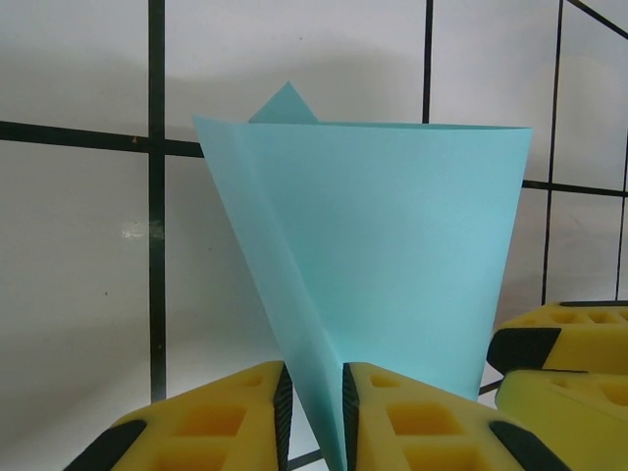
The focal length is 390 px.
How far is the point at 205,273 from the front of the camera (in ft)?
0.356

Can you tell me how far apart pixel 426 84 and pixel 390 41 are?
0.023m

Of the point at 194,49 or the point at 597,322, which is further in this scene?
the point at 597,322

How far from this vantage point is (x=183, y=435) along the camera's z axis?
2.48 inches

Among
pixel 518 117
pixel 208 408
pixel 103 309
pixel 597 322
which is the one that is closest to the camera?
pixel 208 408

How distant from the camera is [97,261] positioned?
0.094m

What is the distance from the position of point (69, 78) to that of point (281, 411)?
0.285 ft

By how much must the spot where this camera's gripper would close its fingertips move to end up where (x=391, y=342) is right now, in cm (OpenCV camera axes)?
(2.2, -0.3, 2.2)

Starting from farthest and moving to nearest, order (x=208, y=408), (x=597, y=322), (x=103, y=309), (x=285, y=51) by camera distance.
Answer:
(x=597, y=322), (x=285, y=51), (x=103, y=309), (x=208, y=408)

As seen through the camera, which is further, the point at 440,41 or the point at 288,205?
the point at 440,41

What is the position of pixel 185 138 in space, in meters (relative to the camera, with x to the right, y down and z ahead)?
(-0.034, -0.026, 0.103)

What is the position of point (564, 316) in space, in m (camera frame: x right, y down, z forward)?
(0.099, 0.031, 0.151)

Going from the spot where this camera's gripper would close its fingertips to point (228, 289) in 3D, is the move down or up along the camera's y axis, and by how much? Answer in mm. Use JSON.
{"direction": "up", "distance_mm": 19}

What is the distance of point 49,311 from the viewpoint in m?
0.089

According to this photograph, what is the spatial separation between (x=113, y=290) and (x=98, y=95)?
4.7cm

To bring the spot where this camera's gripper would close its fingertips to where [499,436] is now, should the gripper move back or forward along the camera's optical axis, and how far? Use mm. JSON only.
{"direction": "back", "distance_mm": 34}

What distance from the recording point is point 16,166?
0.275ft

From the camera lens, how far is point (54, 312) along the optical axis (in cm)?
9.0

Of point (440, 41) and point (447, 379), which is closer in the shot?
point (447, 379)

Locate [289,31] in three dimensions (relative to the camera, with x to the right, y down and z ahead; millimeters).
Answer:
(-7, -63, 118)

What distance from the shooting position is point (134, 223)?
3.85 inches

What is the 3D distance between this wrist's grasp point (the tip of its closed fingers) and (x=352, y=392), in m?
0.020

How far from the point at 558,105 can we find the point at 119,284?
228mm

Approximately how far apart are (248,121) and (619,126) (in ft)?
0.861

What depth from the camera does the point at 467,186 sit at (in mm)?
104

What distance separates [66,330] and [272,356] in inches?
2.26

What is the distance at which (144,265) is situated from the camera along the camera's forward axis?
0.327ft
